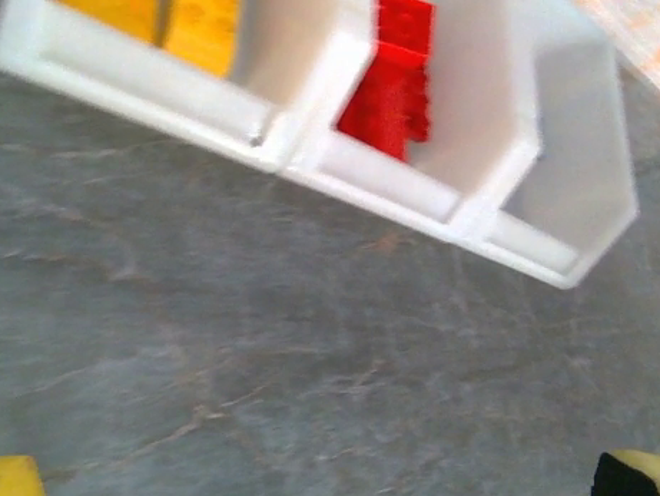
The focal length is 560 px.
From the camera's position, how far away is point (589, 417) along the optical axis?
417mm

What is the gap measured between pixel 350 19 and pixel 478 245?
0.504ft

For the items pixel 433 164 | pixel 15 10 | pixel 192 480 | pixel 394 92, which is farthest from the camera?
pixel 433 164

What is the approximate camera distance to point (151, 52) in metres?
0.21

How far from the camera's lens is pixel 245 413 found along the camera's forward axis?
0.25 metres

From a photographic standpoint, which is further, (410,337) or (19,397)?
(410,337)

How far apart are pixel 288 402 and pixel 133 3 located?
7.36 inches

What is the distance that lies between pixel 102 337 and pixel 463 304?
0.23 m

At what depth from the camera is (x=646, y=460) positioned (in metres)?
0.09

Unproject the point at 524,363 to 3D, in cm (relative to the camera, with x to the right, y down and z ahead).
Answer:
(13.3, 7.9, 38.5)

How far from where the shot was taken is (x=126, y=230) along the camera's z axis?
0.23 meters

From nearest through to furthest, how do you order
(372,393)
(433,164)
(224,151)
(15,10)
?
(15,10)
(224,151)
(372,393)
(433,164)

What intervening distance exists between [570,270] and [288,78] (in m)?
0.24

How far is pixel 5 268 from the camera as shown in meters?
0.20

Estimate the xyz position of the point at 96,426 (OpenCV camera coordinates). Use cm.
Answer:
(-8.8, 6.7, 20.6)

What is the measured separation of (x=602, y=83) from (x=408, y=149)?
0.526 feet

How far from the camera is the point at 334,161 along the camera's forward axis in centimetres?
26.5

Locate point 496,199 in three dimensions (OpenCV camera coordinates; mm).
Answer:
(91, -26, 314)

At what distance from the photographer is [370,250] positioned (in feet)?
1.06

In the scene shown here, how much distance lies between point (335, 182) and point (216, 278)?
72mm

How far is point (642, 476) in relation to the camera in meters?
0.08

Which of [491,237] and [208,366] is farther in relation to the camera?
[491,237]

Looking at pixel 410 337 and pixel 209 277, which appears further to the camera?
pixel 410 337
